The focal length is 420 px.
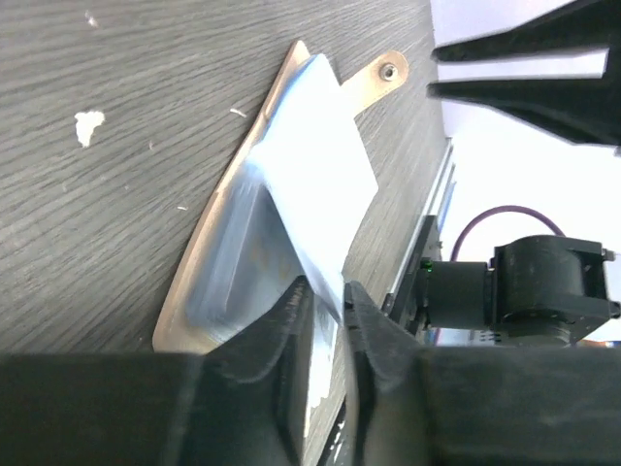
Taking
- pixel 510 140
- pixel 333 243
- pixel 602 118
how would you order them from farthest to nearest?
pixel 510 140, pixel 333 243, pixel 602 118

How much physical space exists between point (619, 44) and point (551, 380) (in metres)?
0.144

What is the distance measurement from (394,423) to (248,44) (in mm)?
158

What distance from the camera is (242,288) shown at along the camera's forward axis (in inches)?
5.85

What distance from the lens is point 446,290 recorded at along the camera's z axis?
358mm

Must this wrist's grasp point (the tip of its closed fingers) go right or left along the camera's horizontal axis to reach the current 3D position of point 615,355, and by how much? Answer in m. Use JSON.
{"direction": "right", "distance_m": 0.019}

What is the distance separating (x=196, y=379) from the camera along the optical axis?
4.1 centimetres

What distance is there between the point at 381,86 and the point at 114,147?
6.67 inches

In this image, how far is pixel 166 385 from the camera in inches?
1.48

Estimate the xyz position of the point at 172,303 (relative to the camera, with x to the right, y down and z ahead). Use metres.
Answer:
(-0.041, 0.021, 0.128)

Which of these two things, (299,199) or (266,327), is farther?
(299,199)

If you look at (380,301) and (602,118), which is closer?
(602,118)

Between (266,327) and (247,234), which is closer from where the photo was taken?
(266,327)

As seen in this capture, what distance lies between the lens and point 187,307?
0.431 feet

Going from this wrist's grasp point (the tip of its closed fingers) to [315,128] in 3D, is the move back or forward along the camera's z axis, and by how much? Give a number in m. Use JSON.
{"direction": "forward", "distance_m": 0.053}

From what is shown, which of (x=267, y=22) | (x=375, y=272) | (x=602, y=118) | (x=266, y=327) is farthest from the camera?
(x=375, y=272)

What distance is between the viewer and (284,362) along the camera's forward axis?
0.299 feet

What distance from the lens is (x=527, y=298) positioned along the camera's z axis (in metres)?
0.310

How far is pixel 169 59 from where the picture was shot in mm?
133

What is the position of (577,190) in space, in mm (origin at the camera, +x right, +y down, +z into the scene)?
(384, -61, 579)

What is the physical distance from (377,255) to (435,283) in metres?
0.086

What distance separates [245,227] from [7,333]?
7.7cm

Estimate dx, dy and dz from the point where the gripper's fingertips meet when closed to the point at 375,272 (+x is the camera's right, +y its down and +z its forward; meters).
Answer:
(0.043, 0.010, 0.157)

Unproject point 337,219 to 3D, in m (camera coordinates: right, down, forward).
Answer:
(0.015, -0.007, 0.224)

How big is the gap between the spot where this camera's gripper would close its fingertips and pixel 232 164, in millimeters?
56

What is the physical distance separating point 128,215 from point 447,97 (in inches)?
4.88

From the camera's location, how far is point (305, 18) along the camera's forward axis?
212mm
